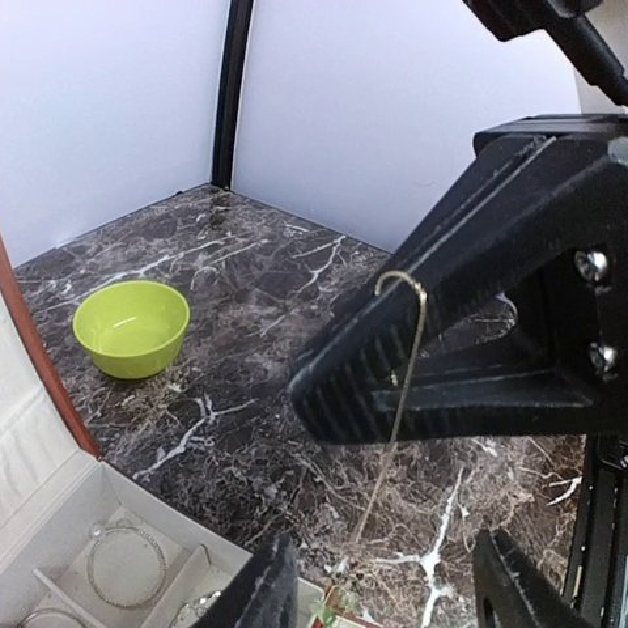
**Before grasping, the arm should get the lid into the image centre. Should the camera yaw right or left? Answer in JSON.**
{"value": "left"}

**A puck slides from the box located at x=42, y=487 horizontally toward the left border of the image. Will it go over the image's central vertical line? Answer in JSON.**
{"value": "no"}

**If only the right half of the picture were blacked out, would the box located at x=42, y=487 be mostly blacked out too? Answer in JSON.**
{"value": "no"}

